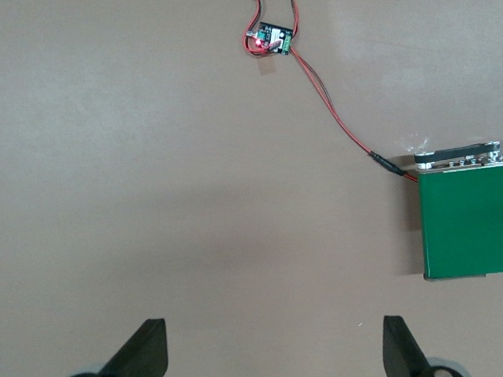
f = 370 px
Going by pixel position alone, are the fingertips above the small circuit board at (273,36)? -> no
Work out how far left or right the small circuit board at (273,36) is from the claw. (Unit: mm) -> 29 to the left
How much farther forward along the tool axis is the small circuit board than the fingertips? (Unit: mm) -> 376
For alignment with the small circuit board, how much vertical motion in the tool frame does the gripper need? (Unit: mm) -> 243 up
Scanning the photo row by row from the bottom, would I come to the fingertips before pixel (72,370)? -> no
